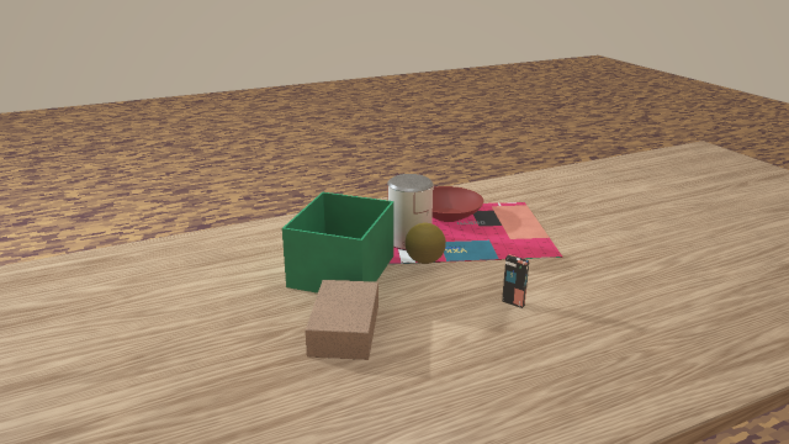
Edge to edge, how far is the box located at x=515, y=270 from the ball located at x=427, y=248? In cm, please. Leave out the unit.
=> 12.4
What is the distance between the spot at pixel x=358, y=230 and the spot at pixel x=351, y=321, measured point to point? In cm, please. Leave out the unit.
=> 26.2
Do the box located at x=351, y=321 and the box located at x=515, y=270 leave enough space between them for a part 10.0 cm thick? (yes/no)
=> Yes
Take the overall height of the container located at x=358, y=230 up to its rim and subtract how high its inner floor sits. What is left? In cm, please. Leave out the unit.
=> 9.4
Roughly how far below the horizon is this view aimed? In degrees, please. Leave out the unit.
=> 25
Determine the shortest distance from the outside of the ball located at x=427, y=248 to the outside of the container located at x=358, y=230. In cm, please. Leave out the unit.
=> 2.0
